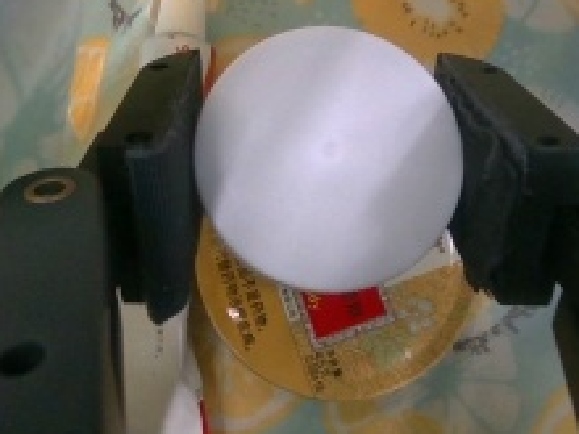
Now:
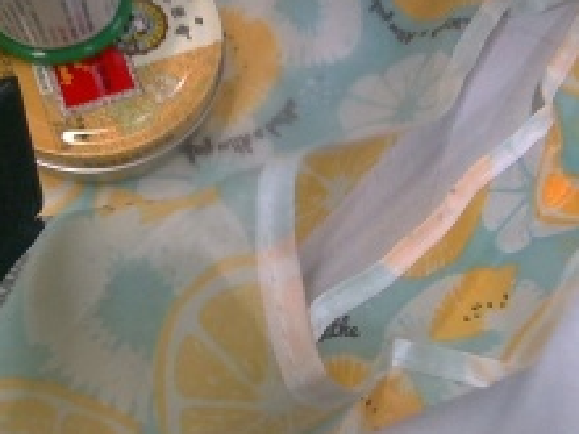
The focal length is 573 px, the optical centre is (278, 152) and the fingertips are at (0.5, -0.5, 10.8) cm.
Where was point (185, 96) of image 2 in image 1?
[441, 324]
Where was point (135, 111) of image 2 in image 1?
[389, 344]
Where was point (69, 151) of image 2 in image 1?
[324, 393]
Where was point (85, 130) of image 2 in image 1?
[338, 365]
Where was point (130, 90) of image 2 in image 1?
[382, 317]
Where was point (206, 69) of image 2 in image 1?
[460, 289]
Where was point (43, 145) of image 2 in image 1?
[297, 387]
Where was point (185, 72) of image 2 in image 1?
[439, 294]
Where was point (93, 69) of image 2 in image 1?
[343, 294]
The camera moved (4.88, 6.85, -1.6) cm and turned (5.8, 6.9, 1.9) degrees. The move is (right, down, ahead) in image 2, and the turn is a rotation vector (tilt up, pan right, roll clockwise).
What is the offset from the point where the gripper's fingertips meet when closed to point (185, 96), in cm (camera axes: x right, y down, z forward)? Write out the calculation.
Match in image 1: (441, 324)
Lens distortion: small
With the camera's turn undone = (441, 324) rotated by (-5.8, -6.9, -1.9) degrees = (379, 379)
Disparity in y = 379 − 96 = 283 px
Pixels from centre = 379 − 152 = 227 px
Depth = (focal length × move down − pixels from centre × move ahead) ÷ disparity = (573 × 6.85 − 227 × (-1.6)) ÷ 283 = (3925.05 − (-363.2)) ÷ 283 = 4288.25 ÷ 283 = 15.2 cm
Right of the camera = (x − centre x) × depth ÷ focal length = (185 − 278) × 15.2 ÷ 573 = -2.5 cm
Down from the camera = (y − centre y) × depth ÷ focal length = (96 − 152) × 15.2 ÷ 573 = -1.5 cm
Offset = (right, down, depth) − fingertips = (-2.5, -1.5, 15.2) − (0.5, -0.5, 10.8) = (-3.0, -1.0, 4.4) cm
Between the fingers? no
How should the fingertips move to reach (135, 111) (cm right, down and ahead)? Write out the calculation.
Match in image 1: (389, 344)
Lens distortion: small
With the camera's turn undone = (389, 344) rotated by (-5.8, -6.9, -1.9) degrees = (329, 404)
Disparity in y = 404 − 111 = 293 px
Pixels from centre = 404 − 152 = 252 px
Depth = (focal length × move down − pixels from centre × move ahead) ÷ disparity = (573 × 6.85 − 252 × (-1.6)) ÷ 293 = (3925.05 − (-403.2)) ÷ 293 = 4328.25 ÷ 293 = 14.8 cm
Right of the camera = (x − centre x) × depth ÷ focal length = (135 − 278) × 14.8 ÷ 573 = -3.7 cm
Down from the camera = (y − centre y) × depth ÷ focal length = (111 − 152) × 14.8 ÷ 573 = -1.1 cm
Offset = (right, down, depth) − fingertips = (-3.7, -1.1, 14.8) − (0.5, -0.5, 10.8) = (-4.2, -0.6, 4.0) cm
Between the fingers? no
